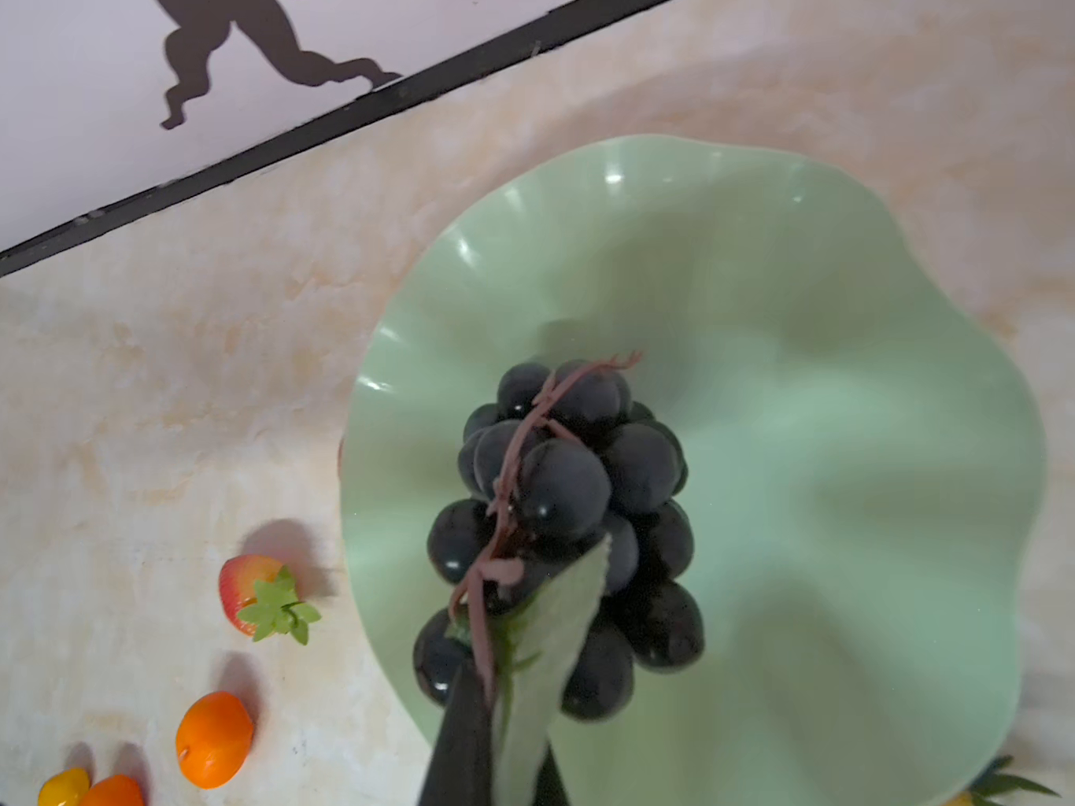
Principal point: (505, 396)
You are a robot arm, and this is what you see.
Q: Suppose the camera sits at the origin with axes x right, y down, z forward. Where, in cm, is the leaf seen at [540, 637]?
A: (0.8, 3.8, 8.4)
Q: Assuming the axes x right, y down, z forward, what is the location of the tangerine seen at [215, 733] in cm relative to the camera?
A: (-14.8, 17.7, 28.6)
